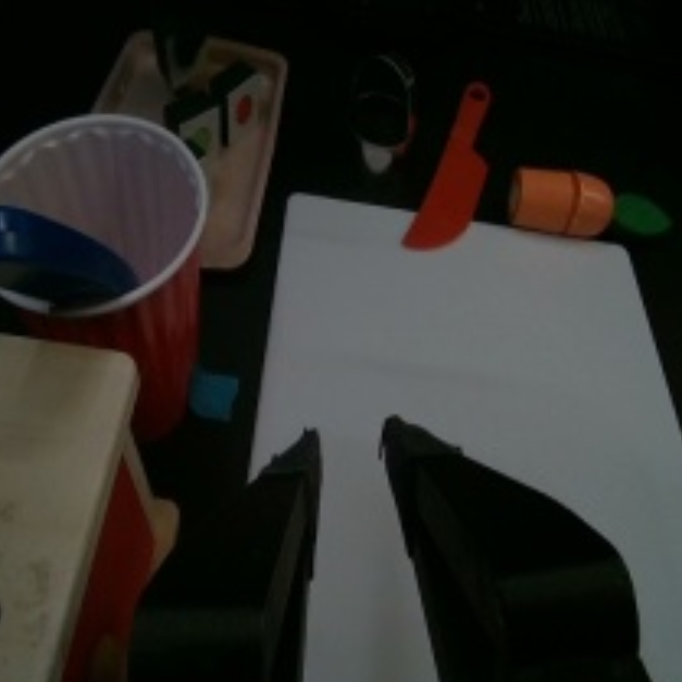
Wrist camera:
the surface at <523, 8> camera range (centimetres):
56.7
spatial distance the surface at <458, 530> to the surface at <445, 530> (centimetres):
0.9
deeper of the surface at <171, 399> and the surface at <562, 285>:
surface at <562, 285>
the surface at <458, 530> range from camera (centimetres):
8.6
